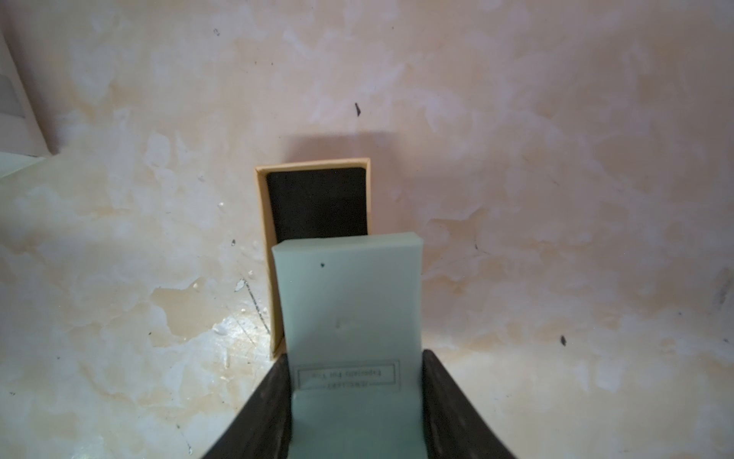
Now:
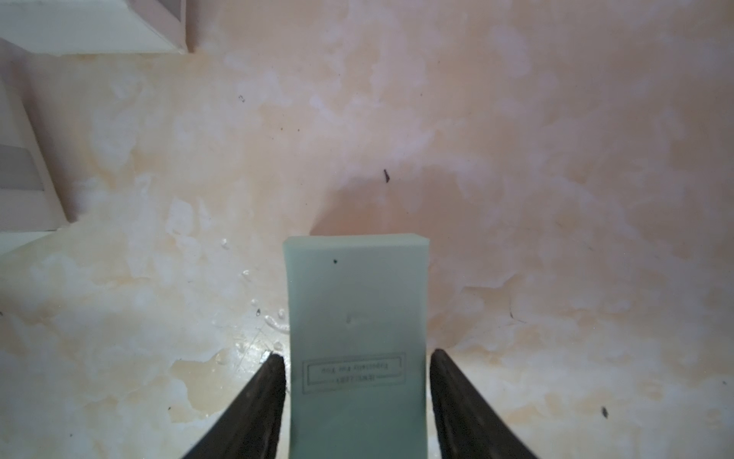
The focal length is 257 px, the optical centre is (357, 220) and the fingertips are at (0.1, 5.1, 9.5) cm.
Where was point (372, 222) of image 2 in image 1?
[343, 154]
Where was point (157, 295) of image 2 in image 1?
[137, 225]
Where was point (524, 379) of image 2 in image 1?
[487, 308]
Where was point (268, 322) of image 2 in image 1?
[243, 252]
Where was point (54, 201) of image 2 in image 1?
[36, 132]
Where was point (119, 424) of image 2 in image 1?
[103, 348]
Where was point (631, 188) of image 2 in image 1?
[597, 123]
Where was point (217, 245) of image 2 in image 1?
[194, 177]
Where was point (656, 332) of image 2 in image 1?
[615, 264]
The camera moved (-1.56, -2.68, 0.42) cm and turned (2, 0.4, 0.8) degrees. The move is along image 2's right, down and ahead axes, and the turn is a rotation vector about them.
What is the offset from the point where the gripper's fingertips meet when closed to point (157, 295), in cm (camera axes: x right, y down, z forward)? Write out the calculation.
In image 1: (137, 225)
Lens distortion: small, but non-square pixels can throw off triangulation
Estimated depth: about 13.2 cm
Right of the camera: about -10.3 cm
Down from the camera: about 3.6 cm
From the fingertips = (right, down, depth) - fingertips = (-10.3, 3.6, 13.2) - (0.1, 5.1, 9.5) = (-10.4, -1.5, 3.7) cm
If I closed now, would that point be between the fingertips? no
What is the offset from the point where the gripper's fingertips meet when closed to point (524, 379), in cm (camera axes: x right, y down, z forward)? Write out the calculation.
In image 1: (487, 308)
Lens distortion: small
Corrected for the turn = (487, 308) rotated by (-2, -0.4, -0.8) degrees = (488, 316)
Disparity in y = 316 - 379 = -63 px
Pixels from centre = 316 - 220 = 96 px
Depth = (focal length * move down - pixels from centre * move ahead) / disparity = (257 * (-2.68) - 96 * 0.42) / (-63) = (-688.76 - 40.32) / (-63) = -729.08 / (-63) = 11.6 cm
Right of the camera: about 7.6 cm
Down from the camera: about 6.7 cm
From the fingertips = (right, down, depth) - fingertips = (7.6, 6.7, 11.6) - (0.1, 5.1, 9.5) = (7.5, 1.6, 2.1) cm
If I closed now, would that point be between the fingertips? no
